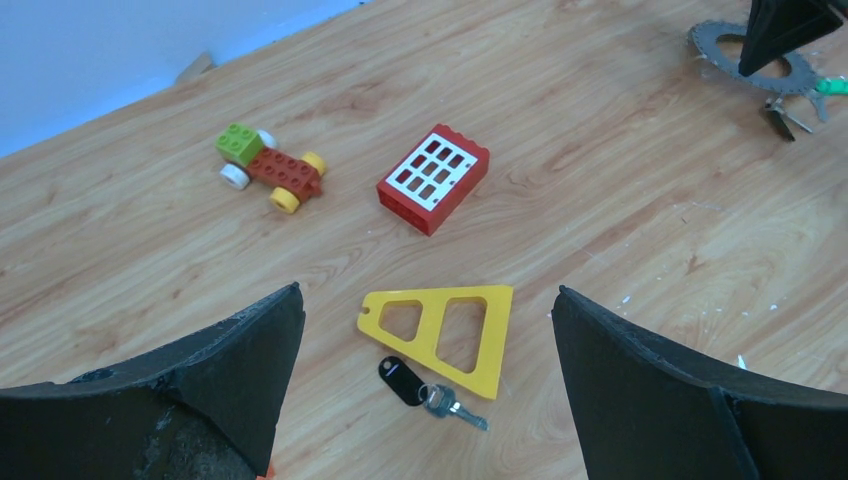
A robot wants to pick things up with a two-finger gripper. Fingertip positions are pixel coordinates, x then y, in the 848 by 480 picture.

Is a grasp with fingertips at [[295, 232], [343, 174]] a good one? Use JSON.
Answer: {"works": false, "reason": "off_balance"}

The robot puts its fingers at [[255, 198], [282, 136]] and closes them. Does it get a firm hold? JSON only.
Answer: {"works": true}

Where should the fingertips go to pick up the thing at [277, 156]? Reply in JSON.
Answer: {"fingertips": [[255, 203], [287, 138]]}

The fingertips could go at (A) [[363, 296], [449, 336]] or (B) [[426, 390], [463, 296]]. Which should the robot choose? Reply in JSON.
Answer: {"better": "A", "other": "finger_hits_object"}

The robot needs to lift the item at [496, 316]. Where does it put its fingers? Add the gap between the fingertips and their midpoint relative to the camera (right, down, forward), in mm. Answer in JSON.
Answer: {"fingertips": [[419, 380], [443, 280]], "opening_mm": 90, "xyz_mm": [0, 73, 372]}

